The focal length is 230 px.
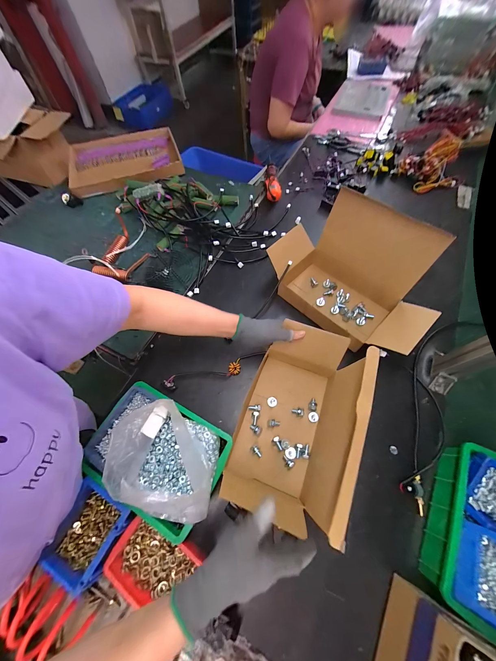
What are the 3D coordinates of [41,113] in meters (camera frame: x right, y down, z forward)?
(-0.948, -0.994, 1.034)

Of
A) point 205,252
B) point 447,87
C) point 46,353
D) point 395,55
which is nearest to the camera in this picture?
point 46,353

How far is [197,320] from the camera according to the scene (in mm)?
427

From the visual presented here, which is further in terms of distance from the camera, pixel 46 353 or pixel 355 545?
pixel 355 545

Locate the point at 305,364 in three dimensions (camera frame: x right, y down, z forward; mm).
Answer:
(131, 77, 510)

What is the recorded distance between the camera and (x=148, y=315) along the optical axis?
1.277 feet

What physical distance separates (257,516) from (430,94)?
1.99 meters

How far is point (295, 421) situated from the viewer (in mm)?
500

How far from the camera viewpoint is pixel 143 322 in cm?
39.1

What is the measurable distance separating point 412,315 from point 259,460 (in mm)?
458

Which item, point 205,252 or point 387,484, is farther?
point 205,252

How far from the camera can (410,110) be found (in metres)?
1.25

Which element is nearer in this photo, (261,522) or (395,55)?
(261,522)

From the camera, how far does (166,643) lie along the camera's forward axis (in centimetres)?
21.9

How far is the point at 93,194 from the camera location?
87.1 centimetres

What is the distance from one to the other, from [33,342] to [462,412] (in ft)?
2.50

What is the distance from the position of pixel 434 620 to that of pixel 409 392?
34.4cm

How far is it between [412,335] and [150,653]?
1.932 ft

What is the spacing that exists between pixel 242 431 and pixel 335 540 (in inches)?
10.47

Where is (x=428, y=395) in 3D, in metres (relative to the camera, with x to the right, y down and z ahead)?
(0.414, 0.149, 0.518)

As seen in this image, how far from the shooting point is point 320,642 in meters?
0.36

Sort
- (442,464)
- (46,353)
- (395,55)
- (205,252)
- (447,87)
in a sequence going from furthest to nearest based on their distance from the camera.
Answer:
1. (395,55)
2. (447,87)
3. (205,252)
4. (442,464)
5. (46,353)

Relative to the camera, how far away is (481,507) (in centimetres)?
38.0
